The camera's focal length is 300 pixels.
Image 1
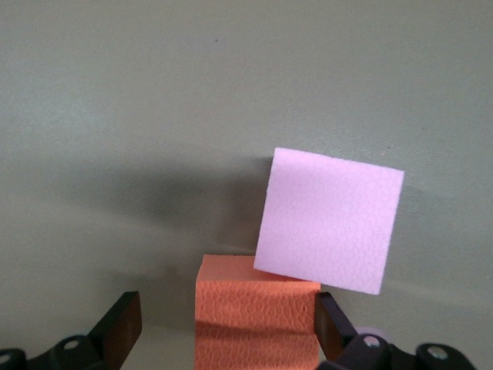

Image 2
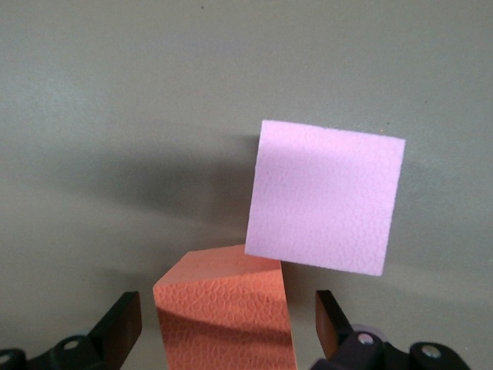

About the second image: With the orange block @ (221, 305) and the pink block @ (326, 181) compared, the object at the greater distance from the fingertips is the pink block.
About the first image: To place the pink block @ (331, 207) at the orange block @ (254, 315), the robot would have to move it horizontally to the left in the image.
